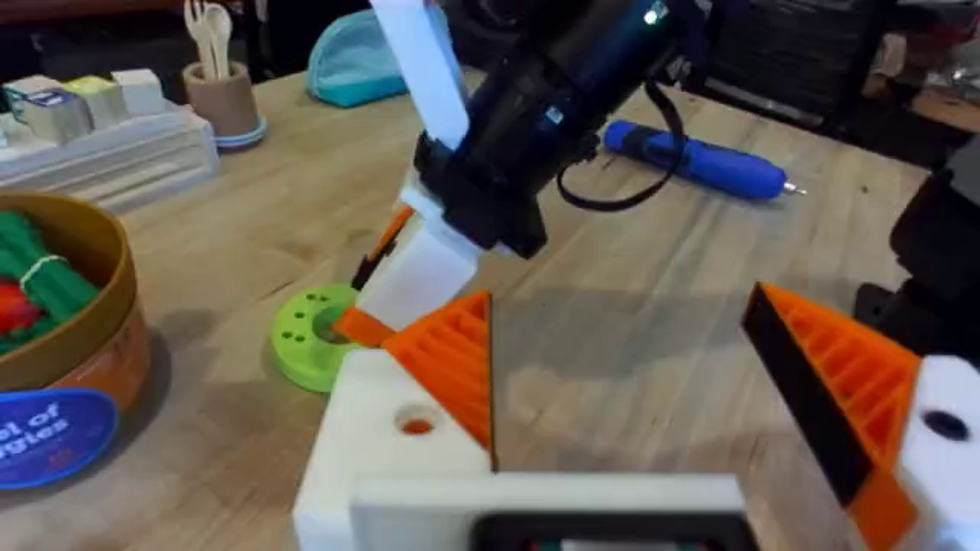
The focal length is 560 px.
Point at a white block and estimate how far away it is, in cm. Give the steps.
Location: (138, 81)
Endpoints: (134, 71), (146, 113)
Size in pixels = sqrt((146 - 134)^2 + (113 - 71)^2) = 44 px
Physical size: about 3.6 cm
Distance from the camera = focal length * physical size / size in pixels = 560 * 3.6 / 44 = 45.8 cm
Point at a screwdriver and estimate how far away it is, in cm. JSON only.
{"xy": [720, 167], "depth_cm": 60.8}
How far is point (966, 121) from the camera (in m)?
1.387
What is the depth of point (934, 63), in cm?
144.8
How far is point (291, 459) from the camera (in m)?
0.307
